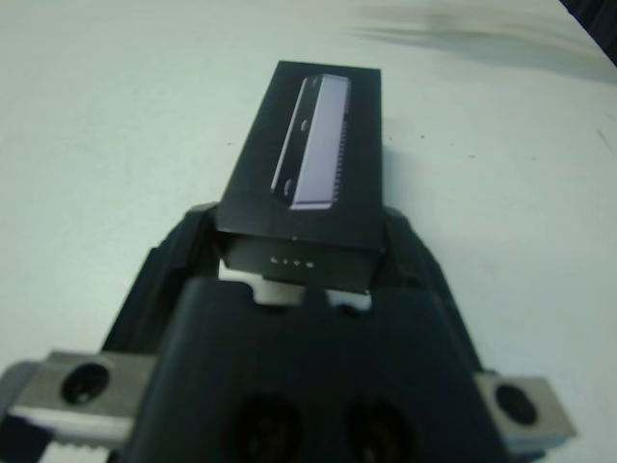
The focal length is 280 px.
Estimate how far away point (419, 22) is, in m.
0.279
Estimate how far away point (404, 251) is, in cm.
8.3
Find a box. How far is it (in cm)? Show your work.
Location: (301, 207)
Edge pixels: (235, 168), (381, 182)
Span in the image = sqrt((381 - 235)^2 + (182 - 168)^2) = 147 px
True span ≈ 5.3 cm
Distance = focal length * true span / span in the image = 280 * 5.3 / 147 = 10.1 cm
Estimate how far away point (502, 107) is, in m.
0.202
